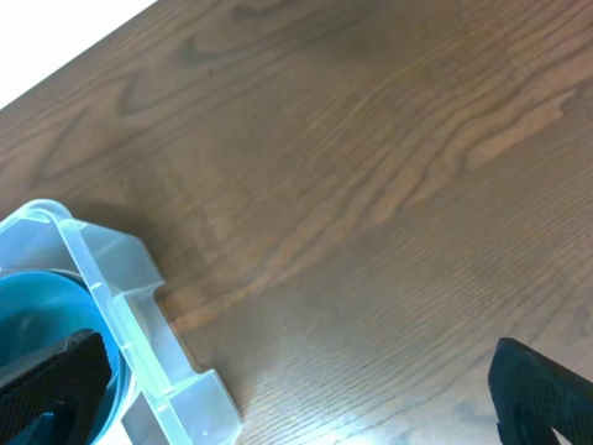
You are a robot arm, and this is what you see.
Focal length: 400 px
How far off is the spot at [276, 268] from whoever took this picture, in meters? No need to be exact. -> I'd estimate 0.41 meters.
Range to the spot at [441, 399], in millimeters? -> 376 millimeters from the camera.
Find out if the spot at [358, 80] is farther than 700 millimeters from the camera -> No
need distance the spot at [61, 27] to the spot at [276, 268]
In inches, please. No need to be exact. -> Looks like 14 inches.
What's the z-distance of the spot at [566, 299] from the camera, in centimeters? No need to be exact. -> I'd say 36 centimeters.
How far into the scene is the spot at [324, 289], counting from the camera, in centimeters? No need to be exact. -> It's roughly 40 centimeters from the lens.
